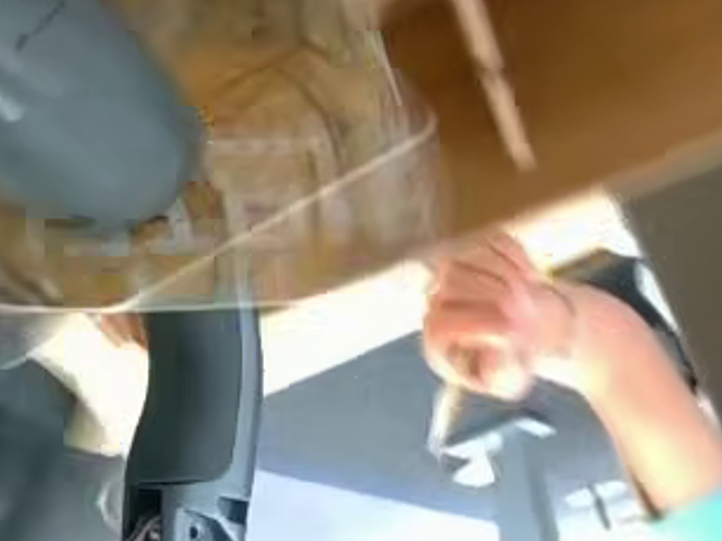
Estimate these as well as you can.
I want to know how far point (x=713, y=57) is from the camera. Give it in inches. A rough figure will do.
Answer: 9in
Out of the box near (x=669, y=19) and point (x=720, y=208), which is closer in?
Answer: The box near (x=669, y=19)
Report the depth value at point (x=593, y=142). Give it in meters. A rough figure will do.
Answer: 0.24m
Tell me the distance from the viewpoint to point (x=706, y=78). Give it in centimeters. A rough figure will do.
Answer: 23cm
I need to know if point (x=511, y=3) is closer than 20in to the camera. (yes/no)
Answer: Yes
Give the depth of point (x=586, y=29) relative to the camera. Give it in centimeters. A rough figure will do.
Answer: 25cm
